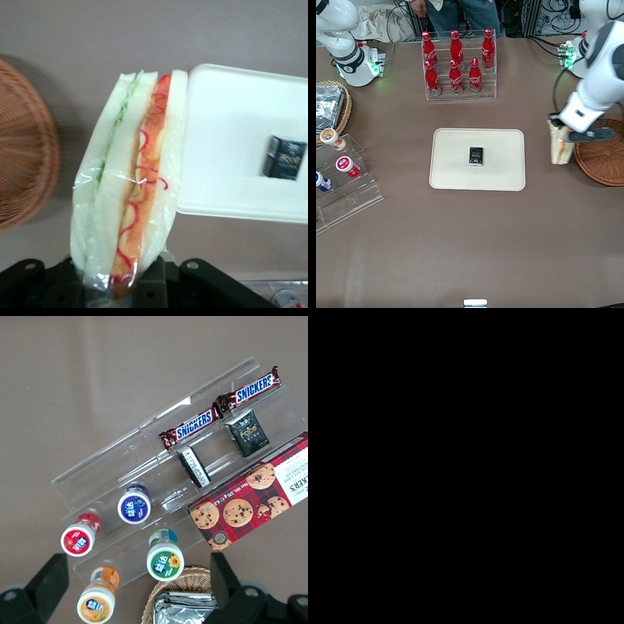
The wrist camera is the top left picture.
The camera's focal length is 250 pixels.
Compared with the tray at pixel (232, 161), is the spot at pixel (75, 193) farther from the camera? no
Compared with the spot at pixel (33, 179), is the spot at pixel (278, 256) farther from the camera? yes
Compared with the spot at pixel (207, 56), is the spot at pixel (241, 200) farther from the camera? yes
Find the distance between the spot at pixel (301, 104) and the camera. about 42.3cm
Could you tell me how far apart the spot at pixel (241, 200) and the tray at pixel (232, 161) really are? about 8.2cm
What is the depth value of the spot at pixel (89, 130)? about 41.7cm
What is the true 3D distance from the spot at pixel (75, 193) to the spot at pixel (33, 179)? about 34.9cm
